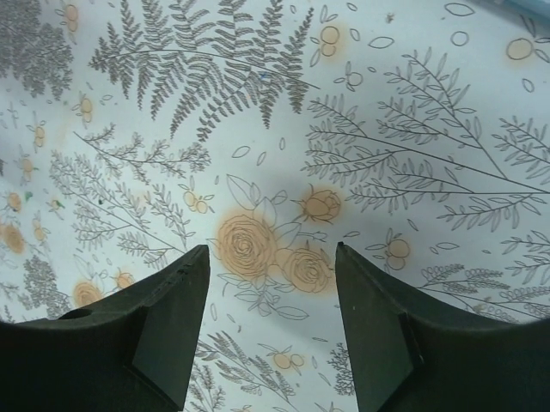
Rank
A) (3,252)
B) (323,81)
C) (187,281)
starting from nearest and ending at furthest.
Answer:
1. (187,281)
2. (323,81)
3. (3,252)

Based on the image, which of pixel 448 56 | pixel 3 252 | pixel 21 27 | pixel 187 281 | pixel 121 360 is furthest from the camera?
pixel 3 252

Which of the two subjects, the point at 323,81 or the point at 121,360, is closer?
the point at 121,360

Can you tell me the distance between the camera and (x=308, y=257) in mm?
191

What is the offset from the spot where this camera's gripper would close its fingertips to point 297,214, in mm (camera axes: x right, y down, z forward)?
(14, -17, 39)

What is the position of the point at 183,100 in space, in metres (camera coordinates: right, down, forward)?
(-0.055, -0.066, 0.203)

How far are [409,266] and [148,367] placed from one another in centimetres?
13.3

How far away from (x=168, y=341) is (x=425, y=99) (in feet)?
0.463

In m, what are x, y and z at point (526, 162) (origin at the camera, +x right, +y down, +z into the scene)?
(0.105, -0.020, 0.139)

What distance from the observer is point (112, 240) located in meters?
0.257

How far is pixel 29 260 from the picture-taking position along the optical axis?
31.1cm

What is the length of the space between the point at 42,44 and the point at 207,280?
0.229 metres

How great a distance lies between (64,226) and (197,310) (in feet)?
0.693

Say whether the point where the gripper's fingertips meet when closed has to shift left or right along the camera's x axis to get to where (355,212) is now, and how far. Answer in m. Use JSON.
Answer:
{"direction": "right", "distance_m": 0.043}

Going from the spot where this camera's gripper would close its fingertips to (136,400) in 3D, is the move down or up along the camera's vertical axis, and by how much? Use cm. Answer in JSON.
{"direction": "down", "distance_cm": 2.3}

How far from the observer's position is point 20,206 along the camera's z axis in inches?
11.74

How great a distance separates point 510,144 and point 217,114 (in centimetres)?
14.5

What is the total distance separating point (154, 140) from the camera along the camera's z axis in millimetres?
219

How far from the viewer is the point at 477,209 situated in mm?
151

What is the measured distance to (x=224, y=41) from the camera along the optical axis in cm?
18.3

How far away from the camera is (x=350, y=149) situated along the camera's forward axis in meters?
0.168

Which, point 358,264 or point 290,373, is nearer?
point 358,264

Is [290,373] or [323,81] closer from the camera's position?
[323,81]

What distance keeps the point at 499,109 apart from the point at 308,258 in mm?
115

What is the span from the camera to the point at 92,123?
238 millimetres

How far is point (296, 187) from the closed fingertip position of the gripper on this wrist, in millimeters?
49

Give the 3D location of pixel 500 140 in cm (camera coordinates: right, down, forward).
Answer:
(9.5, -2.9, 14.1)
